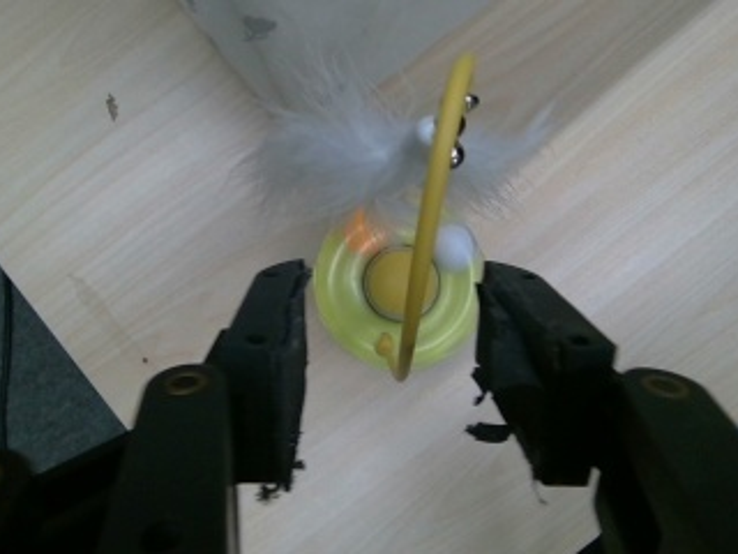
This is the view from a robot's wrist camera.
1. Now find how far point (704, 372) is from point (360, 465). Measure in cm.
21.3
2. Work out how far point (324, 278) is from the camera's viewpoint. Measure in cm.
24.0
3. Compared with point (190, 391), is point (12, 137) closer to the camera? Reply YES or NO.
NO.
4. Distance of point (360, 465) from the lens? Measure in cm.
29.9
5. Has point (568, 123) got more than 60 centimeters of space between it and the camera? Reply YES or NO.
NO.
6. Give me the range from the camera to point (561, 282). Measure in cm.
30.2
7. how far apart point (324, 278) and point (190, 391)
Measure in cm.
17.2
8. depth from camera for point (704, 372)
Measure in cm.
30.5
